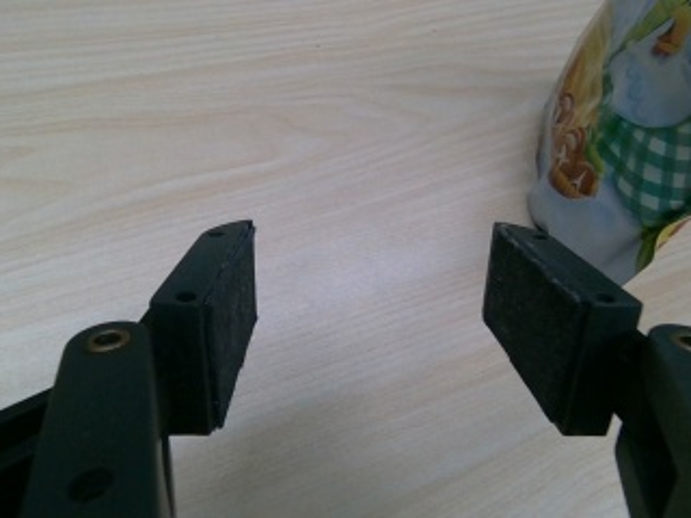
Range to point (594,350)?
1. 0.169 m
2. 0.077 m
2. 0.077 m
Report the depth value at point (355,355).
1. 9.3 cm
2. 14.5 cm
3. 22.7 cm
2. 14.5 cm
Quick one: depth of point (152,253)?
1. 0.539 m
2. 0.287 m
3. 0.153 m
3. 0.153 m
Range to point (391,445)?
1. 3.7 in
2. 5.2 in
2. 5.2 in
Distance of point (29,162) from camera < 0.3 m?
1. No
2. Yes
2. Yes
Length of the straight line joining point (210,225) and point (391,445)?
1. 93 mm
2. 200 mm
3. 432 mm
1. 93 mm
